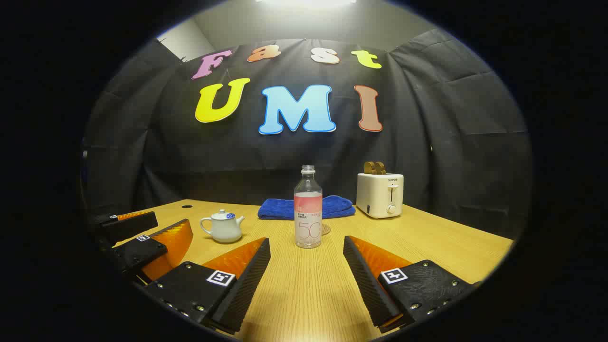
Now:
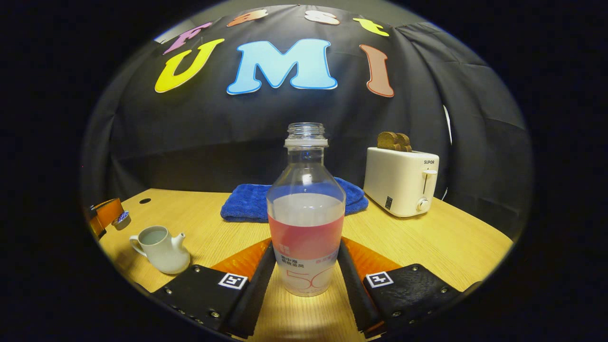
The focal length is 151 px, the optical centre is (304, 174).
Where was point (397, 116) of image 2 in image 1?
[384, 146]
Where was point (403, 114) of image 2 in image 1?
[390, 144]
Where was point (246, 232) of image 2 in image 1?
[274, 224]
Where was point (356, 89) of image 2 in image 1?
[350, 128]
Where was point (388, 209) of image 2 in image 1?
[368, 213]
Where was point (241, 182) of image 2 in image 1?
[268, 197]
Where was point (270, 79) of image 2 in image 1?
[289, 123]
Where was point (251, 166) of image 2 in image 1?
[276, 187]
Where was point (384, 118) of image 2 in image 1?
[373, 149]
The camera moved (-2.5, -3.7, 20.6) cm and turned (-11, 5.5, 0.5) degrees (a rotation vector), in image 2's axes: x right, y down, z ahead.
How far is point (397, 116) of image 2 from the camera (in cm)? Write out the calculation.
Same point in image 1: (384, 146)
Lens distortion: too large to triangulate
Depth by eye ≈ 47.2 cm
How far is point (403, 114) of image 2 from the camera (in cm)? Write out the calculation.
Same point in image 1: (390, 144)
Lens distortion: too large to triangulate
Depth by eye ≈ 47.2 cm
